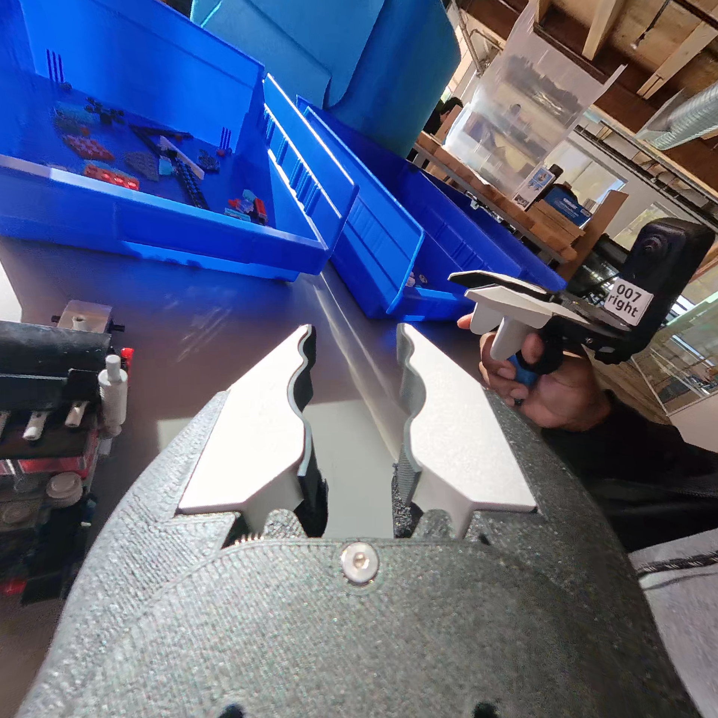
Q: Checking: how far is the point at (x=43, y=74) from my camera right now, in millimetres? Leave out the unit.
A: 290
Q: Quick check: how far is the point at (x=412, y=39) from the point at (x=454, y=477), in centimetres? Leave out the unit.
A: 52.4
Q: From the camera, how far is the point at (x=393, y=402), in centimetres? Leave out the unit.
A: 24.9
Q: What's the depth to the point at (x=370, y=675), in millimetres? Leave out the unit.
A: 39
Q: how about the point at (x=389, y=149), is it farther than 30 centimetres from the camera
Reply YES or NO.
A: YES
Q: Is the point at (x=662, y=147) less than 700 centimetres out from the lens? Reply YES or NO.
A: YES
